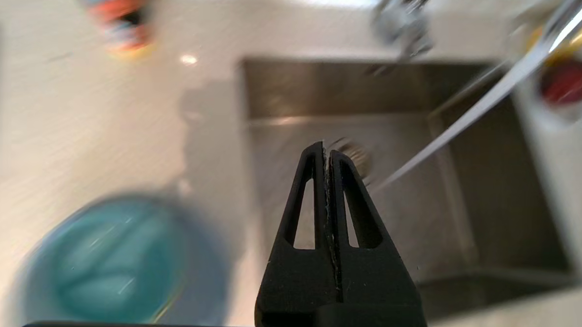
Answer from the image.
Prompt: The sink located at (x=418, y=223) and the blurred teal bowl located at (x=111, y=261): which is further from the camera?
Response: I'd go with the sink.

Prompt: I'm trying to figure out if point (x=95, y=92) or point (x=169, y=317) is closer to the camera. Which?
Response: Going with point (x=169, y=317).

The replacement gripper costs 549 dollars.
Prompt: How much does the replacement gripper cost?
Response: 549 dollars

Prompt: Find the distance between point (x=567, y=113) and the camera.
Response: Its depth is about 557 mm.

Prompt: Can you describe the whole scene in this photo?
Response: A dark gripper points down over a light countertop with a rectangular metal sink set into it. A blurry teal round dish sits at the lower left, and an item with orange and dark colouring stands at the upper left. A pale, thin streak extends over the sink from the upper right.

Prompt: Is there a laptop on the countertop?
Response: No, there is no laptop.

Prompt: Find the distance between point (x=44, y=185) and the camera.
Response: Approximately 341 mm.

